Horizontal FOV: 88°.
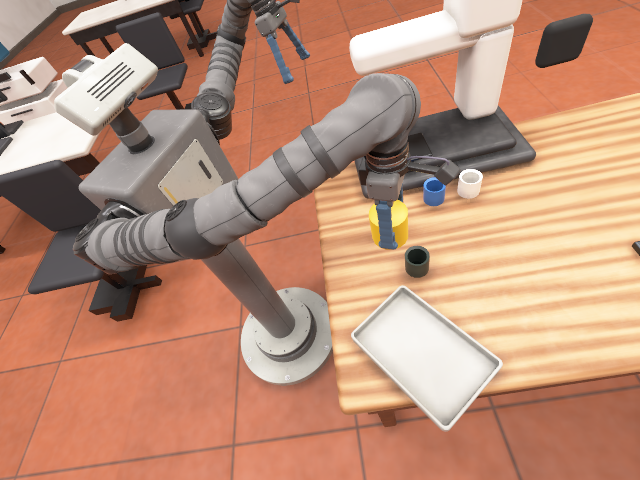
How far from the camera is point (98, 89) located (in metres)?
0.651

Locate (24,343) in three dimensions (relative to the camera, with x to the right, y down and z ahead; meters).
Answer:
(-2.003, 0.702, 2.235)

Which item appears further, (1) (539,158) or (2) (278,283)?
(2) (278,283)

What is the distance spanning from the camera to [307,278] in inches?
79.99

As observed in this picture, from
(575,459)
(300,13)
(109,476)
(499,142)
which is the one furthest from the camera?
(300,13)

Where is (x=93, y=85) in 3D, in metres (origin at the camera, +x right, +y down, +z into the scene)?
(-0.445, -0.304, 0.648)

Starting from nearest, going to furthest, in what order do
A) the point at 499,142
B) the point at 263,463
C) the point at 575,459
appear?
the point at 499,142, the point at 575,459, the point at 263,463

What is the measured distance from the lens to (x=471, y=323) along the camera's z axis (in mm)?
897

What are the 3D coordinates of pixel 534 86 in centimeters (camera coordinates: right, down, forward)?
(170.4, -121.9, 261.9)

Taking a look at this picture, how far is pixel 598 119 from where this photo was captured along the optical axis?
4.025 feet

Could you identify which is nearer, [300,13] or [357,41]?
[357,41]

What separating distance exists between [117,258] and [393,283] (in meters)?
0.734

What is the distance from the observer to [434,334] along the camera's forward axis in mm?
897

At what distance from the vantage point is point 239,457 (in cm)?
153.3

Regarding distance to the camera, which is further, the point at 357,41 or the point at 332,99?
the point at 332,99

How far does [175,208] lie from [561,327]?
94.2 cm

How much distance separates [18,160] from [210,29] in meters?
4.051

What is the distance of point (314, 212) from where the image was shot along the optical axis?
2348 mm

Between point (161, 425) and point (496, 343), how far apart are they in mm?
1680

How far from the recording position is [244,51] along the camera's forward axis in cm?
435.0

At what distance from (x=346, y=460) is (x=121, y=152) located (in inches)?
57.46

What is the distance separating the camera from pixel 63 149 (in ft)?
7.130

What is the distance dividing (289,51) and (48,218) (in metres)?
3.276
